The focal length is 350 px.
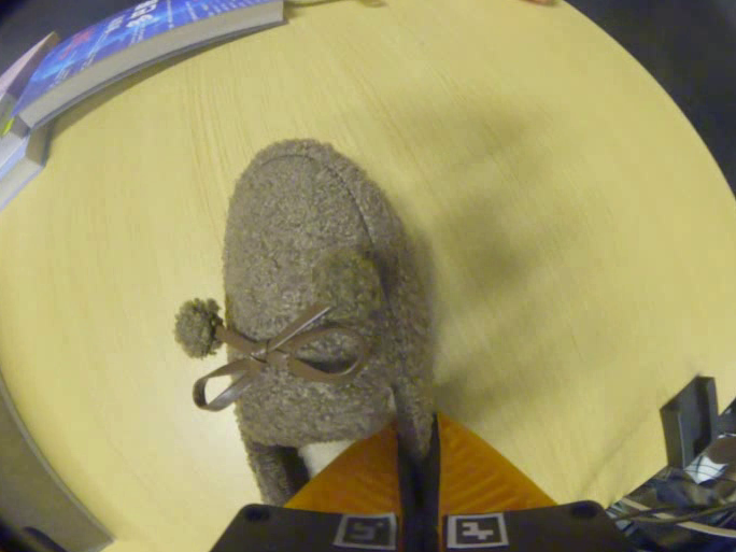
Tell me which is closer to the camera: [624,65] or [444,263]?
[444,263]

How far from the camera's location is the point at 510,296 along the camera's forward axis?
0.190 metres

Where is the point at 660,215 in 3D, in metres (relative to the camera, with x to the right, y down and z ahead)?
(0.227, -0.059, 0.205)

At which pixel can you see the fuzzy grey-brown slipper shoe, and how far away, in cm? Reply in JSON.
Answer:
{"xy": [316, 297], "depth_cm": 10.6}

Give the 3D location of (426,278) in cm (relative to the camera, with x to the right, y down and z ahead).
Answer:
(3.2, 0.1, 19.2)

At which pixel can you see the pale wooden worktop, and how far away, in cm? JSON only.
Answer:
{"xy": [586, 211], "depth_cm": 20.3}

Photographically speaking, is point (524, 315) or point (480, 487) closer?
point (480, 487)

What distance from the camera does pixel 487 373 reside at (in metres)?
0.180

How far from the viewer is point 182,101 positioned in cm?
22.1

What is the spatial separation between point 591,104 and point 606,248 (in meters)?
0.159

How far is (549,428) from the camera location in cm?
17.2

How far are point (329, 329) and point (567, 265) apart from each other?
0.167 meters

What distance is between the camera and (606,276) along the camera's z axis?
0.193 meters

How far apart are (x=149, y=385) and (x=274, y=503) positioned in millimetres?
120

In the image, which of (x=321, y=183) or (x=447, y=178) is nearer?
(x=321, y=183)

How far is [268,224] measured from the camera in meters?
0.124

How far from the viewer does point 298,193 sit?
126 mm

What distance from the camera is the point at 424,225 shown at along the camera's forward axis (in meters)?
0.198

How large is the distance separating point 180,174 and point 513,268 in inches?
8.88
